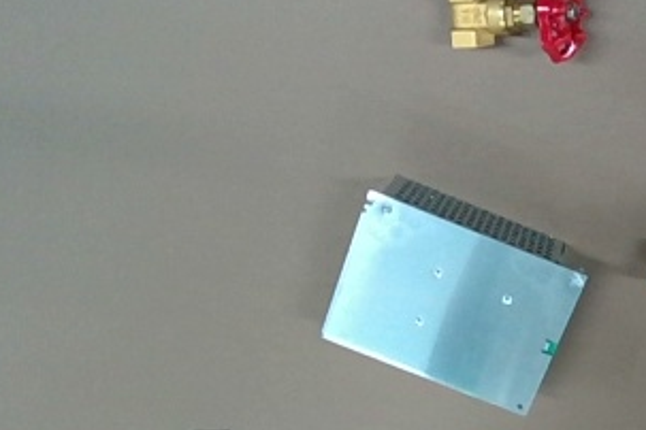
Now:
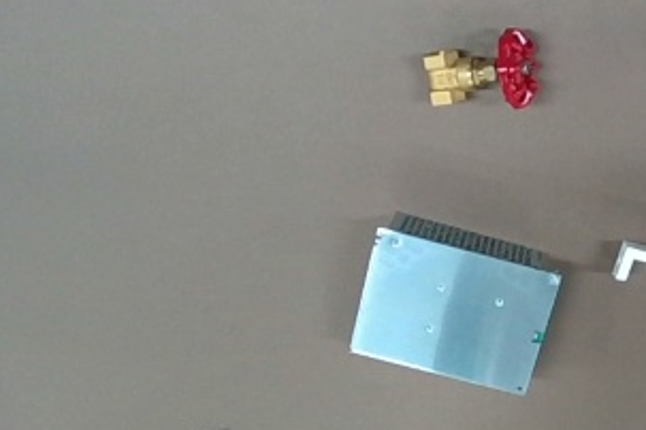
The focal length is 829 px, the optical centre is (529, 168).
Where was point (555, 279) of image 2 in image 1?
[579, 280]
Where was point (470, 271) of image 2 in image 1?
[475, 256]
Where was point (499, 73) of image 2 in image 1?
[539, 13]
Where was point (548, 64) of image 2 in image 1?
[602, 13]
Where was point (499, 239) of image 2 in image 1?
[517, 223]
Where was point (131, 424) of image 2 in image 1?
[65, 387]
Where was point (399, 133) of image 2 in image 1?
[410, 78]
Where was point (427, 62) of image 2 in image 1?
out of view
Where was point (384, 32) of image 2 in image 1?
out of view
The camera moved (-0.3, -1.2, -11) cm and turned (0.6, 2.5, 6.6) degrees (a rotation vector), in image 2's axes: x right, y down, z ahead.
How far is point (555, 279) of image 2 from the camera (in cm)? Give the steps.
Same point in image 1: (579, 280)
Lens distortion: small
Without the rotation = (579, 280) rotated by (-0.6, -2.5, -6.6) degrees = (556, 284)
Shift in y = 284 - 279 = 5 px, too small to triangulate
Depth by eye: about 56.6 cm
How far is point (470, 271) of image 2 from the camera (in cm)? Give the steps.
Same point in image 1: (475, 256)
Lens distortion: small
Without the rotation = (475, 256) rotated by (-0.6, -2.5, -6.6) degrees = (450, 273)
Shift in x = 450 - 470 = -20 px
Pixels from centre = 450 - 529 = -79 px
Depth = (focal length * move right - pixels from centre * move ahead) / shift = (829 * (-0.3) - (-79) * (-11)) / (-20) = (-248.7 - 869) / (-20) = -1117.7 / (-20) = 55.9 cm
